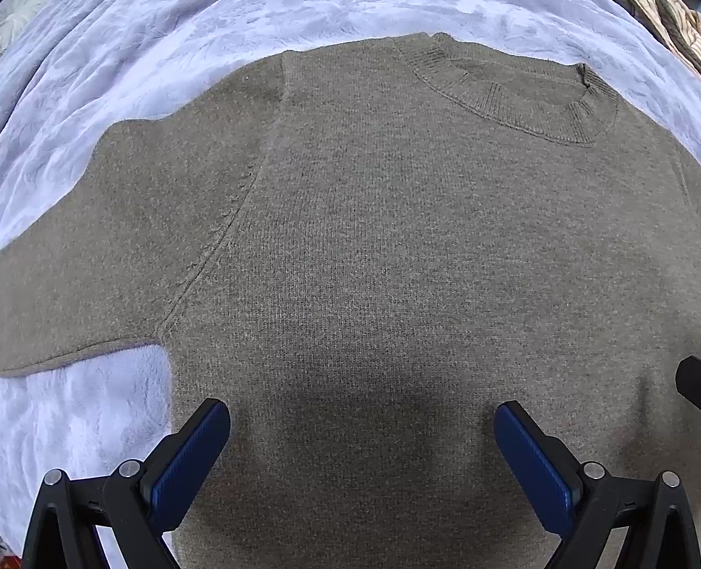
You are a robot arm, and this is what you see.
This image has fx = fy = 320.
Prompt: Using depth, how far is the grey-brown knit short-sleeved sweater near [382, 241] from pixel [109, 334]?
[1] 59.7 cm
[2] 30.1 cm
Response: [2] 30.1 cm

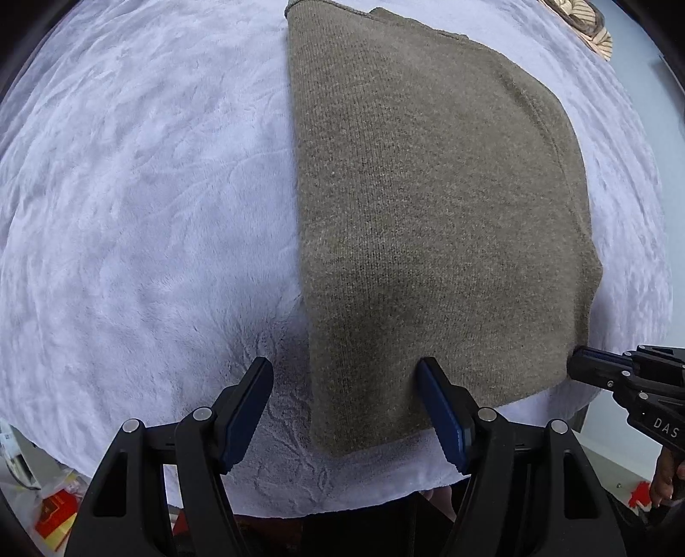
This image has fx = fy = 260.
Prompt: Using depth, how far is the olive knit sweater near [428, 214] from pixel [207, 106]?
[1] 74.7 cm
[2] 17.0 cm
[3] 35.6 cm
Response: [2] 17.0 cm

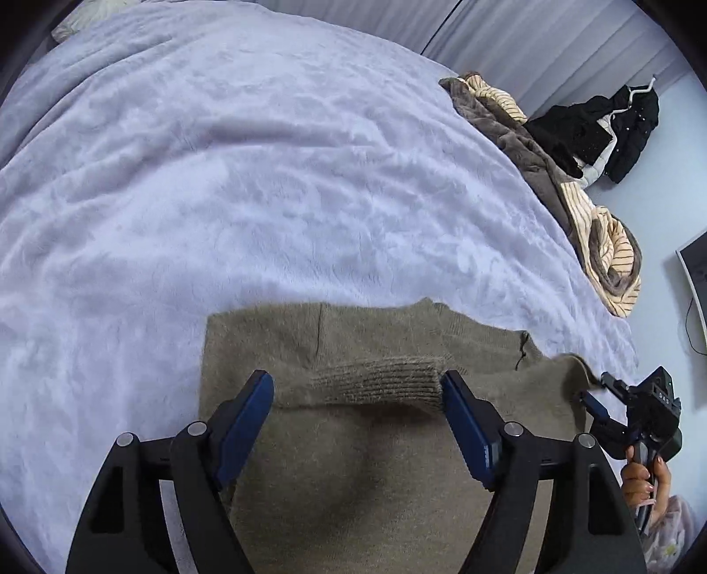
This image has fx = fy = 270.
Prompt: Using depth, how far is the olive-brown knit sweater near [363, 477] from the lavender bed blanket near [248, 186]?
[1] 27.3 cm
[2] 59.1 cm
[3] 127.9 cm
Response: [1] 27.3 cm

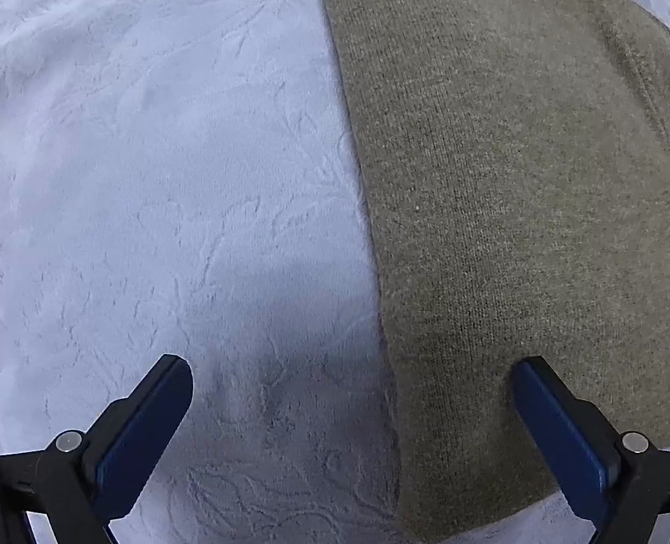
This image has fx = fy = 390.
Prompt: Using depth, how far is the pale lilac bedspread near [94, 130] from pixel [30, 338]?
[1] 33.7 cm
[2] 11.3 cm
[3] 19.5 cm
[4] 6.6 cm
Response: [2] 11.3 cm

